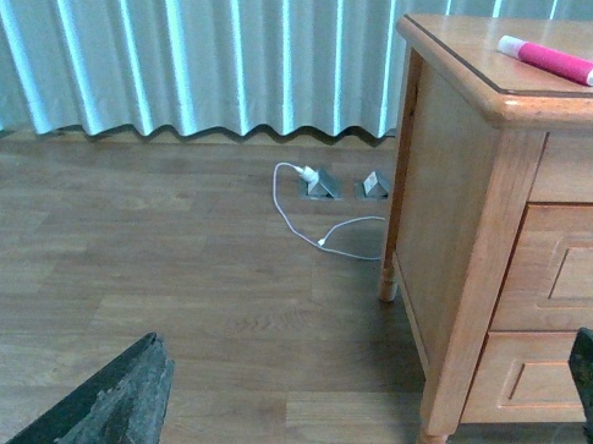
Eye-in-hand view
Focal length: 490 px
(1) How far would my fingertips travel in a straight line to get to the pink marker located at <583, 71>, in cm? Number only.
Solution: 38.3
